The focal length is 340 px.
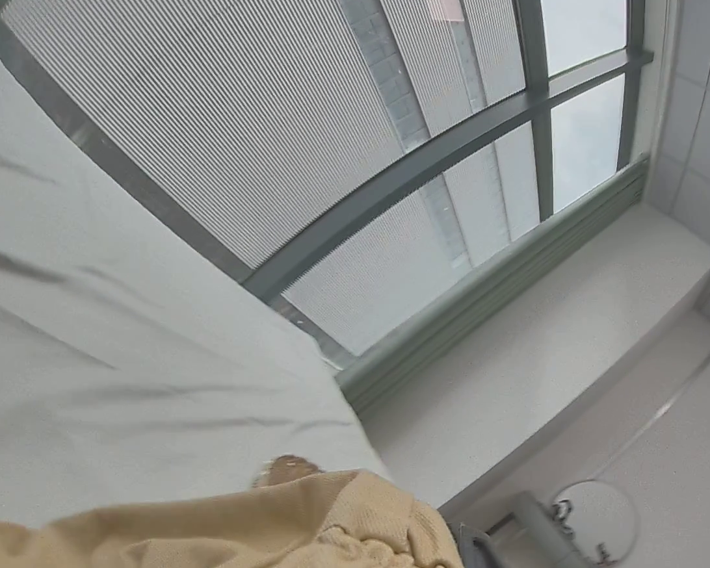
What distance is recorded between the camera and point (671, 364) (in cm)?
187.5

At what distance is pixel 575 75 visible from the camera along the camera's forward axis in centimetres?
143.2

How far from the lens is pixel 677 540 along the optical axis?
1181mm

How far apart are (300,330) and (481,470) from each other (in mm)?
1252

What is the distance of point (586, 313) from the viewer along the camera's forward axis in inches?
71.56

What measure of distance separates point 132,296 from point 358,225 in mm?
937

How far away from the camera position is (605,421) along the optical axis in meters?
1.930

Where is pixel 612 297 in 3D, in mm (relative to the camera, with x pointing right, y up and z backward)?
(1646, -18, -1788)

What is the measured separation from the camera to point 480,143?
1.413m

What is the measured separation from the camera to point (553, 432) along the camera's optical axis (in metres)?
1.870

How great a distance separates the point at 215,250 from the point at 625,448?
2857mm

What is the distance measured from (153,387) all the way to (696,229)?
3041 mm

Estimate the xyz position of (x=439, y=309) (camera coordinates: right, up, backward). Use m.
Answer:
(0.460, -0.135, -1.827)

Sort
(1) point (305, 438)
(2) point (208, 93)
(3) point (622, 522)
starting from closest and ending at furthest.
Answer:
(1) point (305, 438)
(2) point (208, 93)
(3) point (622, 522)

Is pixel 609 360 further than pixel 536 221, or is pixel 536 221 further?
pixel 536 221

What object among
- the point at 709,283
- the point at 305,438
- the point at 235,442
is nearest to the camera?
the point at 235,442

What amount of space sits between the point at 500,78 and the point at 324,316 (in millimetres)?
1414

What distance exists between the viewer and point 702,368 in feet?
5.644

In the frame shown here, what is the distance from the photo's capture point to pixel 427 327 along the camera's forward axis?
185.2 centimetres

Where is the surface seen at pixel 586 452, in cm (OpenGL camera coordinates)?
(168.4, -121.0, -188.3)

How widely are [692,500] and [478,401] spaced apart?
187.8 centimetres

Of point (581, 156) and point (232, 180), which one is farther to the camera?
point (581, 156)

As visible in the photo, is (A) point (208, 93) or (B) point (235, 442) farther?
(A) point (208, 93)
